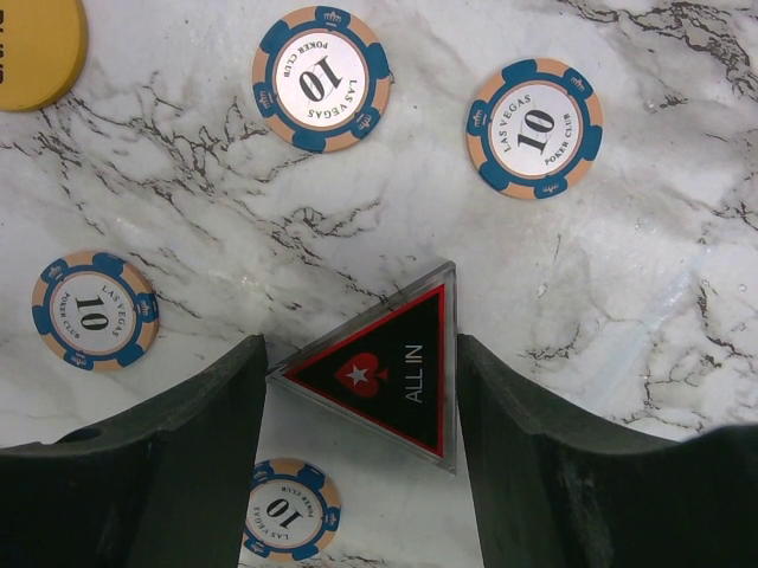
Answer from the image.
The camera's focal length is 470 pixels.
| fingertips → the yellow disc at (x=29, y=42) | 13.3 cm |
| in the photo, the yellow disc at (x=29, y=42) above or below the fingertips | above |
